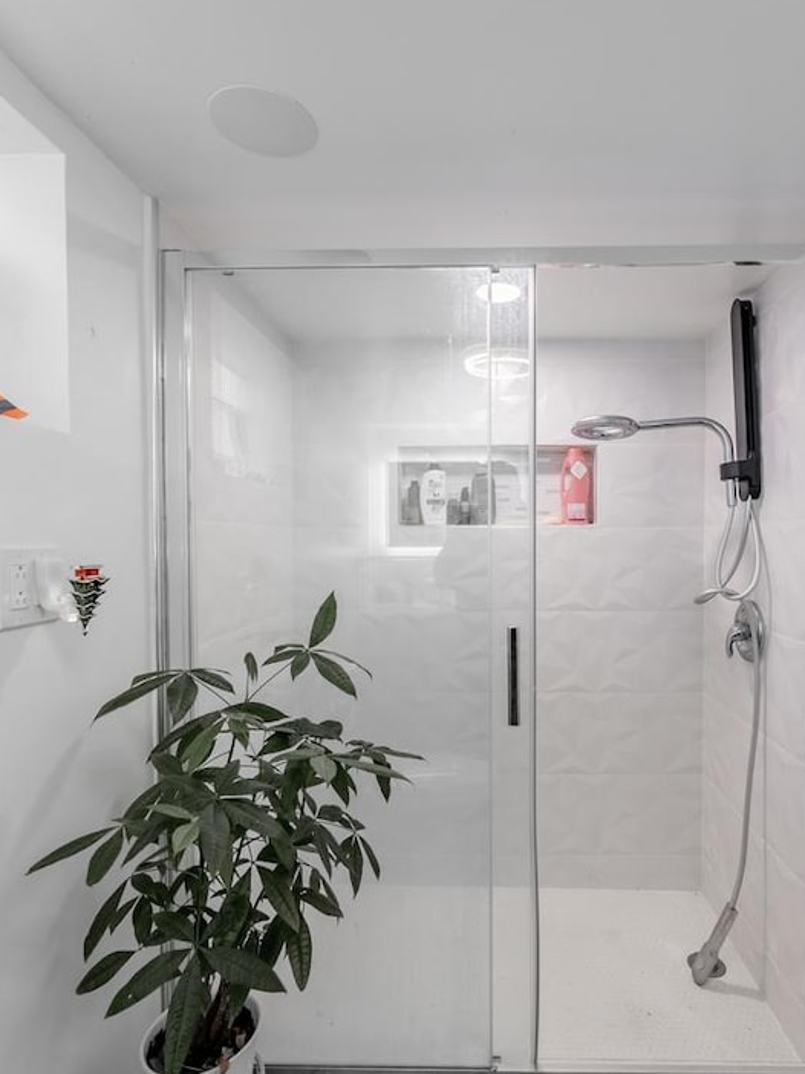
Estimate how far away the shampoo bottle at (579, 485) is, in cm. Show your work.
Edges: (577, 446), (577, 525)
Actual size ≈ 29.2 cm
Size in pixels = 525 − 446 = 79 px
Focal length ≈ 690 px
Distance from the camera = focal length × actual size / size in pixels = 690 × 29.2 / 79 = 255.0 cm
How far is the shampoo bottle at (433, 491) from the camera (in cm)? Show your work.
Edges: (433, 464), (433, 527)
Actual size ≈ 14.9 cm
Size in pixels = 527 − 464 = 63 px
Distance from the camera = focal length × actual size / size in pixels = 690 × 14.9 / 63 = 163.2 cm
